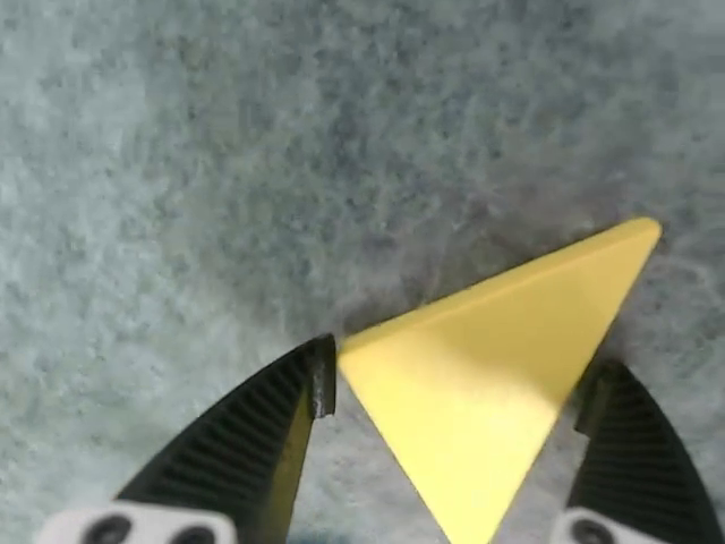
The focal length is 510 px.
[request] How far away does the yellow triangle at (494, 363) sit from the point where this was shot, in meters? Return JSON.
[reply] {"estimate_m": 0.11}
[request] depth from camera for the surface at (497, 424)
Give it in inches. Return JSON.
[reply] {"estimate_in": 5}
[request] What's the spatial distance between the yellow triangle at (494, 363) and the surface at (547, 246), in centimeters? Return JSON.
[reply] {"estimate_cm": 3}
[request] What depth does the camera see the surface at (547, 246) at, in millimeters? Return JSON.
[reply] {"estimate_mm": 103}
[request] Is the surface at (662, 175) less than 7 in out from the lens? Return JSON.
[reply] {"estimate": true}
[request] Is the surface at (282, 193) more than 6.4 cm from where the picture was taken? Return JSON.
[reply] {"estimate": true}
